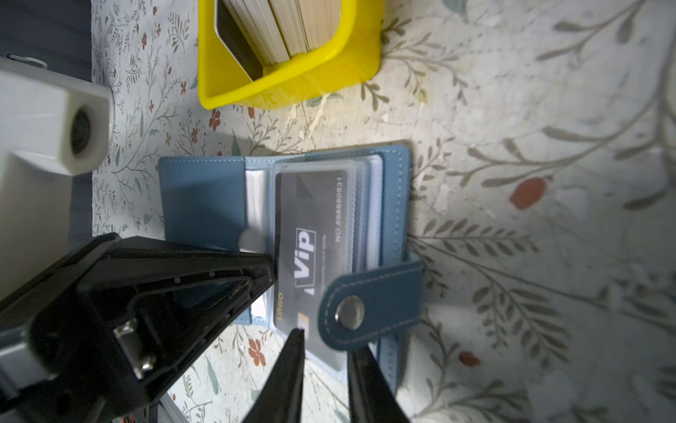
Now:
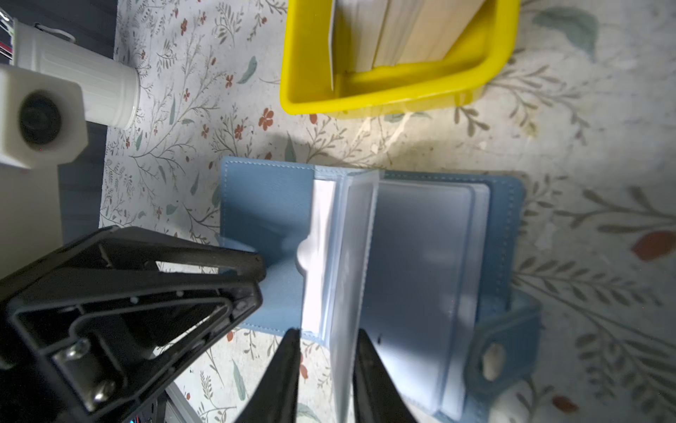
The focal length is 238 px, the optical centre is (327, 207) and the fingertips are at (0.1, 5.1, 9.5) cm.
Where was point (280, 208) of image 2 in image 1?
[218, 202]
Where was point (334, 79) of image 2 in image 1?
[253, 70]
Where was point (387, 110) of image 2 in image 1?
[308, 95]
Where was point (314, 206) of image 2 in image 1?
[248, 196]
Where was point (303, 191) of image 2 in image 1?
[237, 183]
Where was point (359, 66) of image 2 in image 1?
[276, 56]
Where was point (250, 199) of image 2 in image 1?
[190, 197]
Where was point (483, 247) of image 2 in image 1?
[380, 216]
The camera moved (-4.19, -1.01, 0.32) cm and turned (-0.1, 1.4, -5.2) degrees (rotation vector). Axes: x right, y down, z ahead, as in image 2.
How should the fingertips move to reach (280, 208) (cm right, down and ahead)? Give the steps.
Match in image 1: (218, 202)
Lens distortion: small
Without the rotation = (218, 202) rotated by (0.1, -1.4, 5.2) degrees = (212, 191)
Disparity in x = 212 - 280 = -68 px
Pixels from centre = 212 - 327 = -115 px
Depth = (focal length × move right - pixels from centre × move ahead) / disparity = (238 × (-4.19) - (-115) × 0.32) / (-68) = (-997.22 - (-36.8)) / (-68) = -960.42 / (-68) = 14.1 cm
Right of the camera = (x - centre x) × depth / focal length = (280 - 327) × 14.1 / 238 = -2.8 cm
Down from the camera = (y - centre y) × depth / focal length = (208 - 207) × 14.1 / 238 = 0.1 cm
From the fingertips = (right, down, depth) - fingertips = (-2.8, 0.1, 14.1) - (0.1, 5.1, 9.5) = (-2.9, -5.0, 4.6) cm
If I closed now, would that point be between the fingertips? no
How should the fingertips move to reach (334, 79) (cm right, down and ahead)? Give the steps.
Match in image 1: (253, 70)
Lens distortion: small
Without the rotation = (253, 70) rotated by (0.1, -1.4, 5.2) degrees = (259, 62)
Disparity in x = 259 - 334 = -75 px
Pixels from centre = 259 - 327 = -68 px
Depth = (focal length × move right - pixels from centre × move ahead) / disparity = (238 × (-4.19) - (-68) × 0.32) / (-75) = (-997.22 - (-21.76)) / (-75) = -975.46 / (-75) = 13.0 cm
Right of the camera ≈ 0.4 cm
Down from the camera ≈ -6.6 cm
From the fingertips = (right, down, depth) - fingertips = (0.4, -6.6, 13.0) - (0.1, 5.1, 9.5) = (0.3, -11.7, 3.5) cm
If I closed now, would that point be between the fingertips? no
